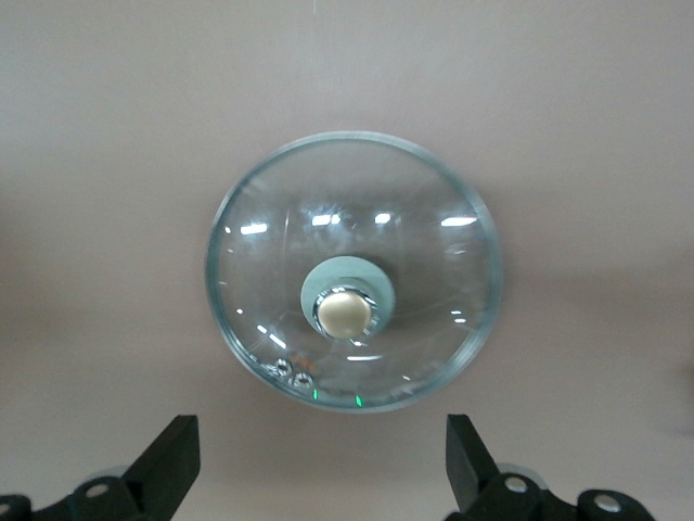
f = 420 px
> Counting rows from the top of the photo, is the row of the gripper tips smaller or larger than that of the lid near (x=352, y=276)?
larger
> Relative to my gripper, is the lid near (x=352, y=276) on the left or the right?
right
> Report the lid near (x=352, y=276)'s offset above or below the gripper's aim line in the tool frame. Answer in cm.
4.3 centimeters up
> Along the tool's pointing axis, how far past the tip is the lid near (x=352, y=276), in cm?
13.8 centimeters
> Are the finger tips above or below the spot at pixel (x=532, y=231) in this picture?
below
